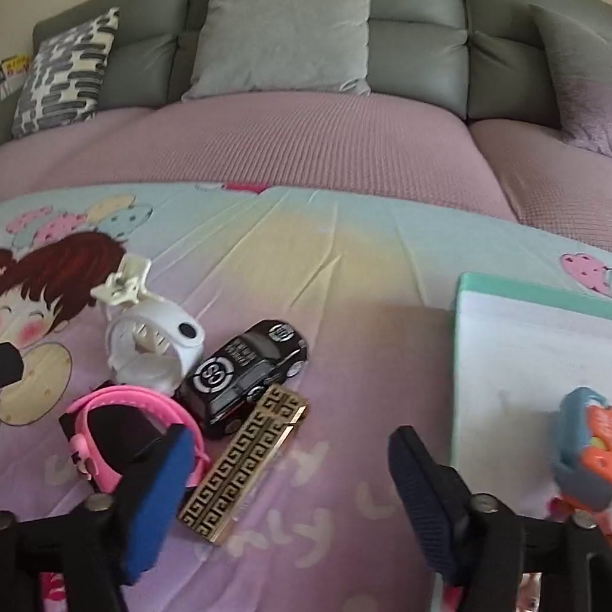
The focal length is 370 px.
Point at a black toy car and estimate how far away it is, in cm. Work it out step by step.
Pixel: (247, 376)
Edges: (219, 348), (262, 395)
Size in the image = √((262 − 219)² + (395 − 348)²) = 64 px
Real size ≈ 3.1 cm
Depth = focal length × real size / size in the image = 370 × 3.1 / 64 = 17.9 cm
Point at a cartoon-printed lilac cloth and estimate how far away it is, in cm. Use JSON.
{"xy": [311, 509], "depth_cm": 14.7}
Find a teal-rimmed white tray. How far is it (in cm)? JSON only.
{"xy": [478, 342], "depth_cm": 19.2}
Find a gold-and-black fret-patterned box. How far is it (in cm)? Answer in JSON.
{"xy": [247, 470], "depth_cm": 14.9}
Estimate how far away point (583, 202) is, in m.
0.33
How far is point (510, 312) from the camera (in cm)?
19.3
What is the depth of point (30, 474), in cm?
15.7
